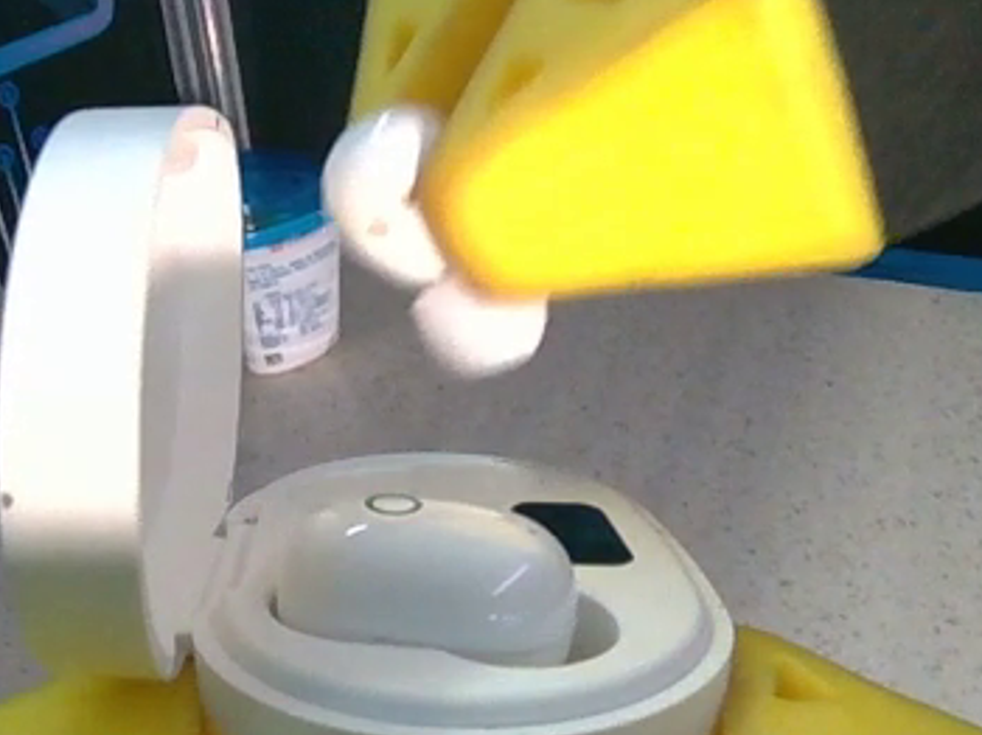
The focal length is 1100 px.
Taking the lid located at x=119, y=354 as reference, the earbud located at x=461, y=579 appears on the right side in the photo.
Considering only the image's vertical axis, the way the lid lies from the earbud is up.
